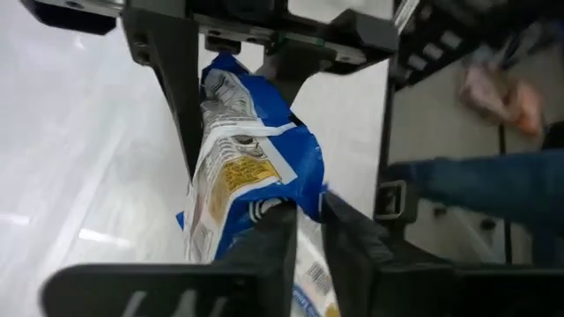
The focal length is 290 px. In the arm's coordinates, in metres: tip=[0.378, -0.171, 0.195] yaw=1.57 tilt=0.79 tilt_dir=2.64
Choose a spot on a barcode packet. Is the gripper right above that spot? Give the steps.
Barcode packet: at (259, 166)
Spot straight below the gripper: (310, 210)
Offset right in the image ≈ -0.022 m
Offset up in the image ≈ 0.014 m
Image right, in the arm's axes = (cos(yaw), sin(yaw)) = (cos(1.57), sin(1.57)) = (0.001, 1.000)
Image up, in the arm's axes = (-sin(yaw), cos(yaw)) = (-1.000, 0.001)
Move = offset right · image right + offset up · image up = -0.022 · (0.001, 1.000) + 0.014 · (-1.000, 0.001) = (-0.014, -0.022) m
New position = tip + move = (0.378, -0.171) + (-0.014, -0.022) = (0.364, -0.193) m
Distance to move = √((-0.014)² + (-0.022)²) = 0.026 m
Lined up (within 0.02 m)? 0.026 ≥ 0.02, so no
